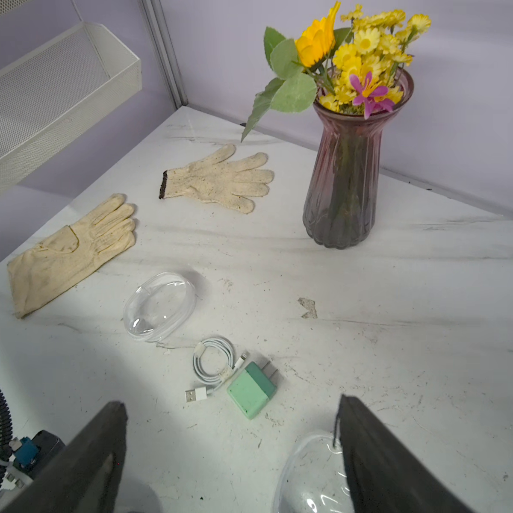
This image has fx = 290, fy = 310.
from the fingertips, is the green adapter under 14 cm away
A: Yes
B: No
B

